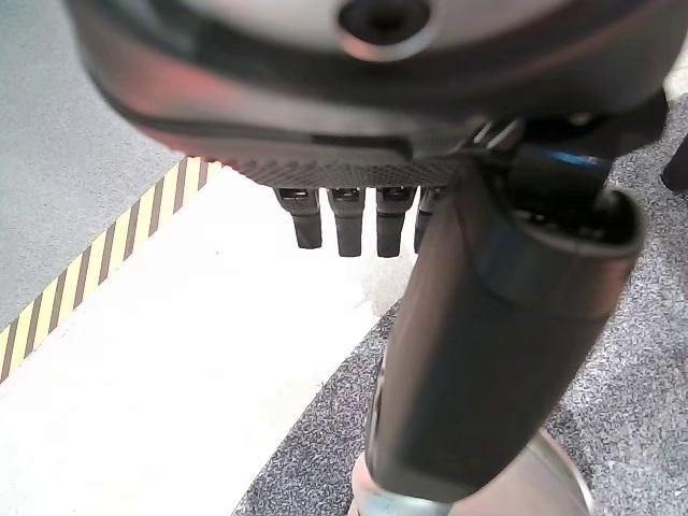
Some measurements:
[INFO] pixel (163, 138) depth value: 0.06 m
[INFO] estimated 3D distance, pixel (29, 165) to pixel (613, 486): 1.28 m
[INFO] straight-line distance pixel (196, 329) to pixel (509, 413): 0.60 m
[INFO] pixel (595, 311) to pixel (325, 120) dist: 0.06 m
[INFO] viewer distance to pixel (196, 329): 0.58 m
[INFO] pixel (29, 165) depth beyond pixel (509, 413): 0.68 m
